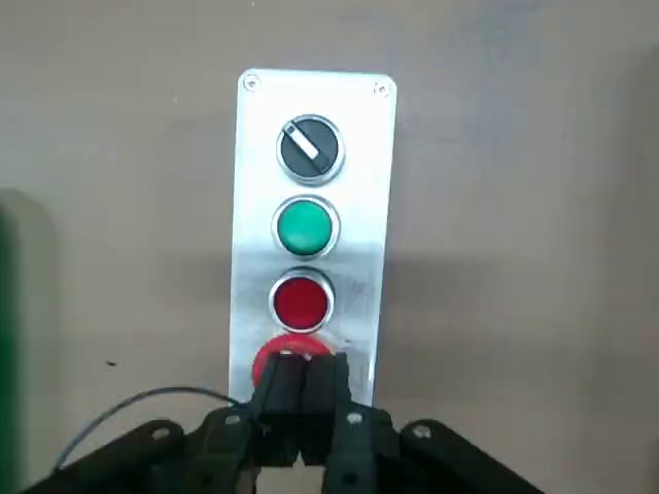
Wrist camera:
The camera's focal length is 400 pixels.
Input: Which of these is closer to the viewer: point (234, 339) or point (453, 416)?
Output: Between point (234, 339) and point (453, 416), the lens is nearest to point (234, 339).
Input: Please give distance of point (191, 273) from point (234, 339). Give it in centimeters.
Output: The real-world distance between point (191, 273) and point (234, 339) is approximately 8.8 cm.
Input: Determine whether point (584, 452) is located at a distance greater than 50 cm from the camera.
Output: no
